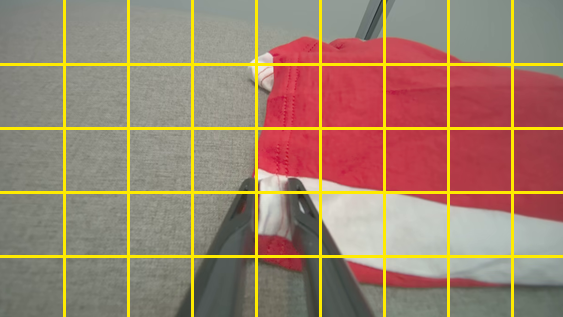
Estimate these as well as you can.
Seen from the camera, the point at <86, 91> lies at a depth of 0.137 metres.
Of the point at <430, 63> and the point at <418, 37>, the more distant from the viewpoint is the point at <418, 37>.
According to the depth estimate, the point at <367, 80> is 0.132 metres from the camera.
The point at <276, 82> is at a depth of 0.142 metres.
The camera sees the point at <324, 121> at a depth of 0.124 metres.
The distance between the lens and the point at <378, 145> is 0.120 metres.
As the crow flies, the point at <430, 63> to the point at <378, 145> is 0.067 metres.
